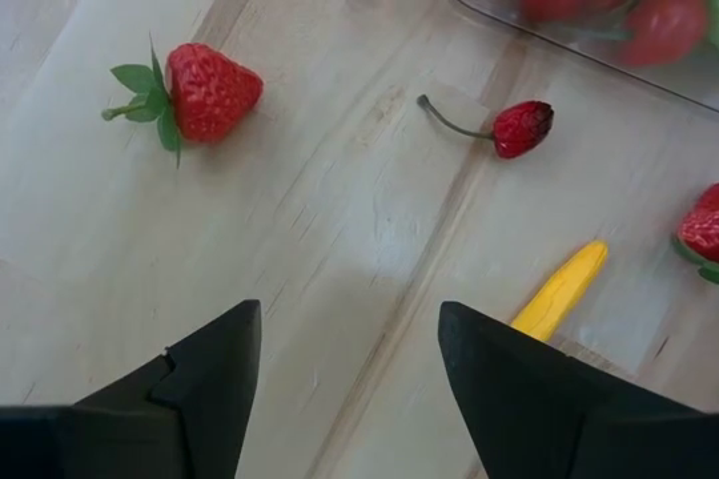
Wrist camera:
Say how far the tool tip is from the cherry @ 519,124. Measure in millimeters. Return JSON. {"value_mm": 102}
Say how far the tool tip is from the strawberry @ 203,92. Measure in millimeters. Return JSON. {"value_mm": 86}
